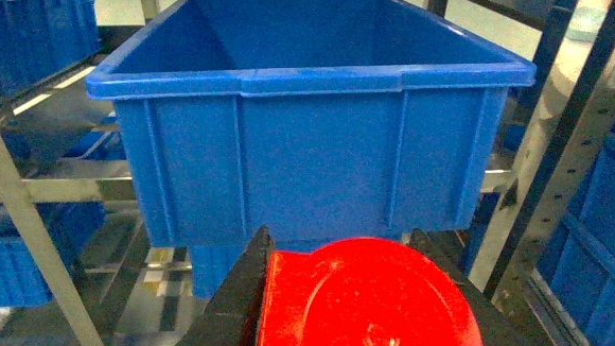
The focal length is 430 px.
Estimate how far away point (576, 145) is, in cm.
57.1
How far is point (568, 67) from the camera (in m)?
0.500
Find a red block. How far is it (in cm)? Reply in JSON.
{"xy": [367, 315], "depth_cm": 6.2}
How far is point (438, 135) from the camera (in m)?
0.360
